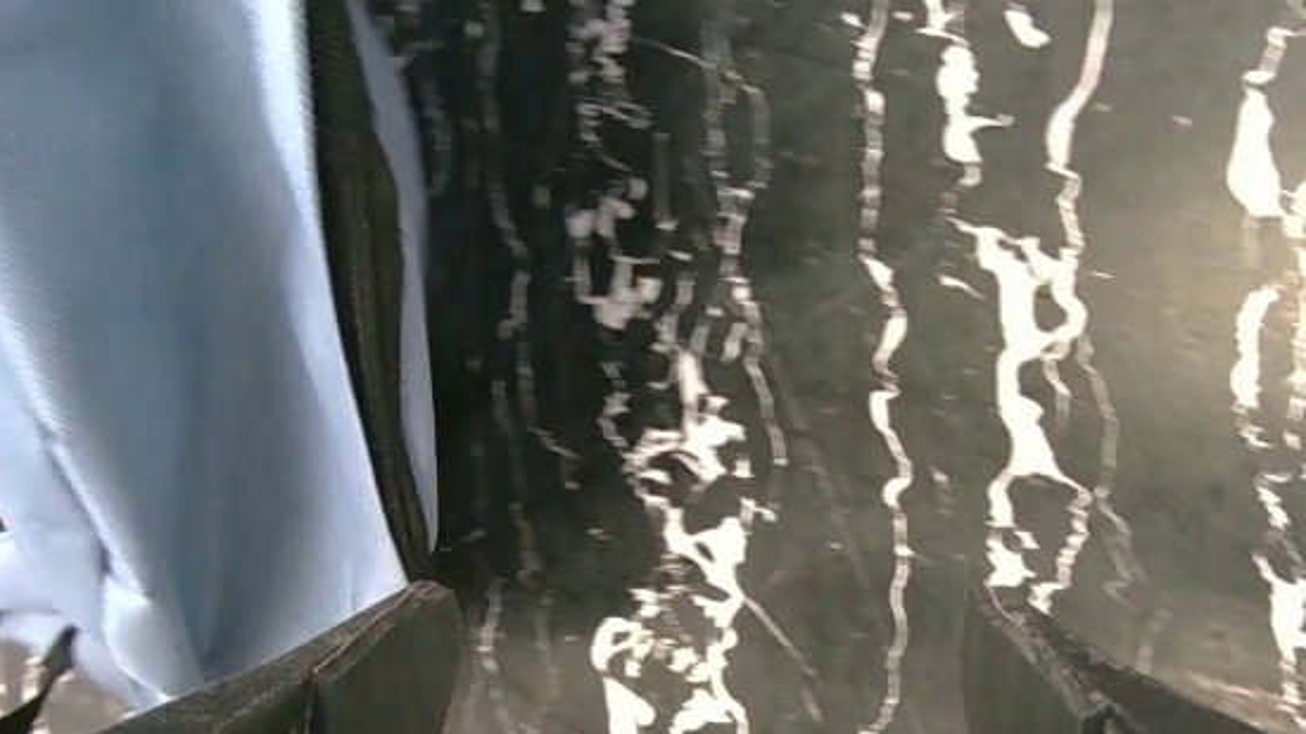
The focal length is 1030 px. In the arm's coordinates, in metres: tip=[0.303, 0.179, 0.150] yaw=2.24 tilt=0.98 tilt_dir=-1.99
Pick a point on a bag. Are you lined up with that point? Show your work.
Bag: at (79, 112)
Going straight down, the gripper lands at: (1020, 531)
Error right in the image ≈ -0.090 m
Error up in the image ≈ 0.076 m
Image right, in the arm's axes = (cos(yaw), sin(yaw)) = (cos(2.24), sin(2.24)) = (-0.620, 0.784)
Image up, in the arm's axes = (-sin(yaw), cos(yaw)) = (-0.784, -0.620)
Move = error right × image right + error up × image up = -0.090 × (-0.620, 0.784) + 0.076 × (-0.784, -0.620) = (-0.004, -0.118) m
Target = tip + move = (0.303, 0.179) + (-0.004, -0.118) = (0.299, 0.061) m
Length of the move = √((-0.004)² + (-0.118)²) = 0.118 m
Lined up (within 0.02 m)? 0.118 ≥ 0.02, so no
